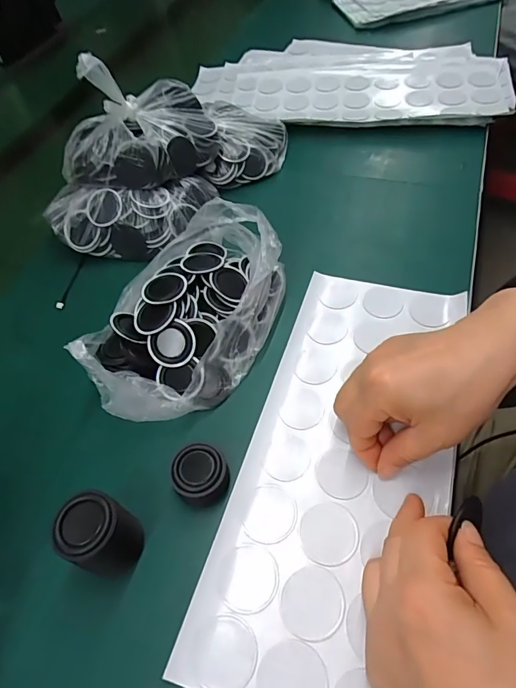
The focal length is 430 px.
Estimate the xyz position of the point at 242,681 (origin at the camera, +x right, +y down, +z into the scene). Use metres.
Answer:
(-0.009, 0.192, 0.245)

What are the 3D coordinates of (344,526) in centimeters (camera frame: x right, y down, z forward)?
(5.7, 12.1, 28.5)

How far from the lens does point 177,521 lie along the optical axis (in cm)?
30.2

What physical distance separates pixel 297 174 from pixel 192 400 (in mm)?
321

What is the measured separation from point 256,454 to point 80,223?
0.292 meters

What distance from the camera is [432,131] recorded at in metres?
0.537

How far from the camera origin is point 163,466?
0.323 meters

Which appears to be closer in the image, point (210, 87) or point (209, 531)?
point (209, 531)

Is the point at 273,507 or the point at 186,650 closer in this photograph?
the point at 186,650

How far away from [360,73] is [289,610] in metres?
0.664

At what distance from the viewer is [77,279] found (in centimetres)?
44.2

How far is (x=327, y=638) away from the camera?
251 mm

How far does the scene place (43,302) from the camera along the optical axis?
0.433 meters

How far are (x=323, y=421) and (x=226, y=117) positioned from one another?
38.4cm

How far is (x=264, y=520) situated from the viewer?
292 mm

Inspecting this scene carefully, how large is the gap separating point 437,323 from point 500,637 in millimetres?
241

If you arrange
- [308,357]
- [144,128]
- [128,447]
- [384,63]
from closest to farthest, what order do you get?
[128,447] < [308,357] < [144,128] < [384,63]

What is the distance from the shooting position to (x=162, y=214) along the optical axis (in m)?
0.437

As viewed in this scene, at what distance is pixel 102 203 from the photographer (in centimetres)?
43.2

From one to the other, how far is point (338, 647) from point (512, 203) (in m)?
1.414

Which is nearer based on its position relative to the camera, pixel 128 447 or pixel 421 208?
pixel 128 447

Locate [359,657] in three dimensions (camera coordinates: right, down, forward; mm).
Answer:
(57, 178, 244)

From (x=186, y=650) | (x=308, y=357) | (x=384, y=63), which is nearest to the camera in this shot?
(x=186, y=650)
